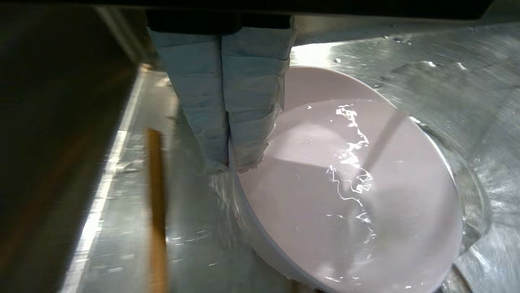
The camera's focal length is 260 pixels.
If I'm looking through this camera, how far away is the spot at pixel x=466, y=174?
Maybe 21.5cm.
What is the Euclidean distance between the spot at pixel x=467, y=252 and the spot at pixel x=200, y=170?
Approximately 22.3cm.
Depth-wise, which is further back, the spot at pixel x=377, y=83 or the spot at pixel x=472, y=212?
The spot at pixel x=377, y=83 is more distant.
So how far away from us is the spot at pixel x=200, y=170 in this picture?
Looks like 25.1cm.
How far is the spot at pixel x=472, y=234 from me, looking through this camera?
The camera is 19.2cm from the spot at pixel x=472, y=234.
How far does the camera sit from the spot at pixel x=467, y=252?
I'd estimate 18.6cm.
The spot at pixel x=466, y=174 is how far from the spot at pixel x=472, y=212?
That's roughly 3.2cm.
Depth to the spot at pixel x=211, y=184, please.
Approximately 24.2cm.
